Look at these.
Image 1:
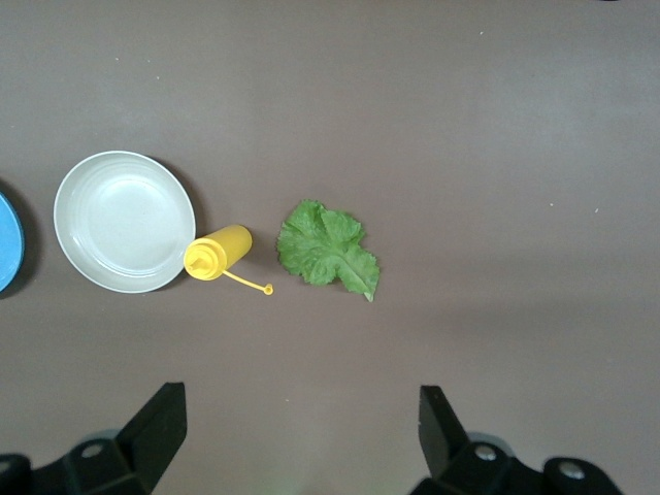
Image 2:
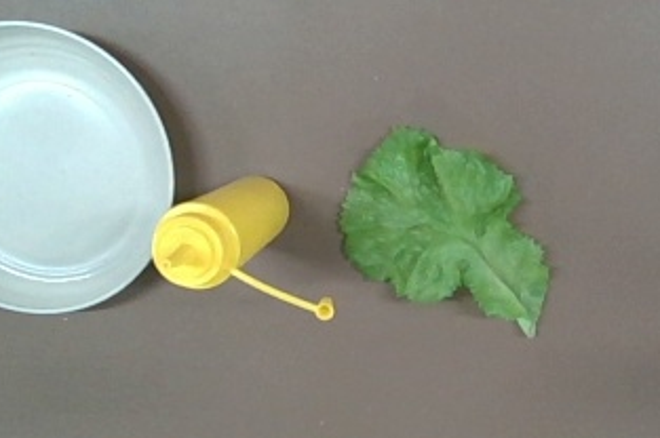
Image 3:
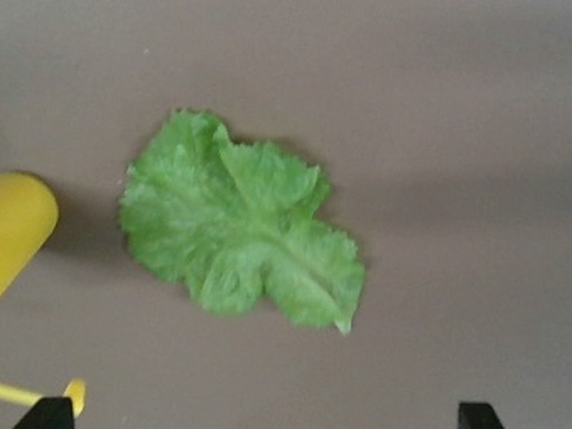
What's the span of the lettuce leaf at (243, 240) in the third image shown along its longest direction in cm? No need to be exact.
Roughly 16cm.
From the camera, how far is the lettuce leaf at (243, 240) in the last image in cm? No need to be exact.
Roughly 38cm.
